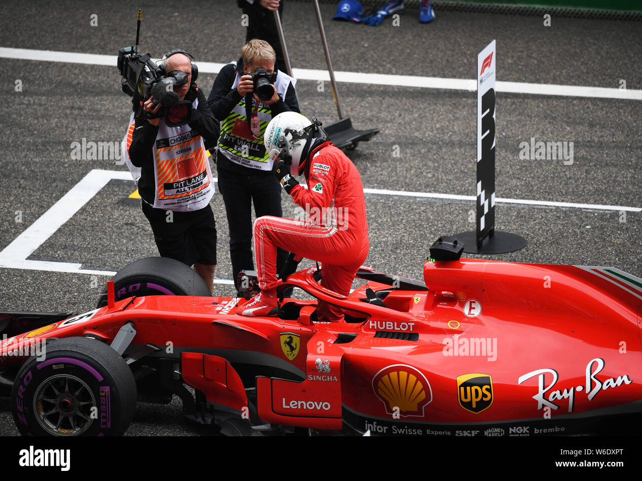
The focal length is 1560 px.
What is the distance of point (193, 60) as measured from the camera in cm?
1060

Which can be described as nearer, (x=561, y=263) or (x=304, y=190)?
(x=304, y=190)

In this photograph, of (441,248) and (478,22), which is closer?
(441,248)

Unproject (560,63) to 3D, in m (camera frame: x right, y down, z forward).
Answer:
(3.47, -2.57, 22.72)

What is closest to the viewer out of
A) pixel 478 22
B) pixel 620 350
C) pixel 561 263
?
pixel 620 350

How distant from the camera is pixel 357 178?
30.8 feet

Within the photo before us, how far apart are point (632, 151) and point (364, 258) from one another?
9170 mm

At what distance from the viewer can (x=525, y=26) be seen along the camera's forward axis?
25.2 metres

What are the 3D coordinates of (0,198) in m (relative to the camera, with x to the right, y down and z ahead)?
(-3.20, -0.41, 15.63)

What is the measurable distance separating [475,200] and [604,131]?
3.60 metres

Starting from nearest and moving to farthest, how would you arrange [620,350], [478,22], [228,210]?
[620,350], [228,210], [478,22]

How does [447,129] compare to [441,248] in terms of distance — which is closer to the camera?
[441,248]

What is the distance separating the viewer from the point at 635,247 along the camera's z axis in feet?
45.9

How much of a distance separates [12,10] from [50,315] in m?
16.6

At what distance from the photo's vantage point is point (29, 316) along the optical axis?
10149 mm

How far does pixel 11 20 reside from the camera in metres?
25.1

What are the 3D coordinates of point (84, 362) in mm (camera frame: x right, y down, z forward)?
(-1262, 652, 8360)

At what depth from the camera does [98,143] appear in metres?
18.1

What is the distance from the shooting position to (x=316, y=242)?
355 inches

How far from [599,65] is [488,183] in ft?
29.8

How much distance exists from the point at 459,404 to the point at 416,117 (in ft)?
38.5

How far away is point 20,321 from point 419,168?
25.9 feet

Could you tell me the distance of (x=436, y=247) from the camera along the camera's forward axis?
913cm
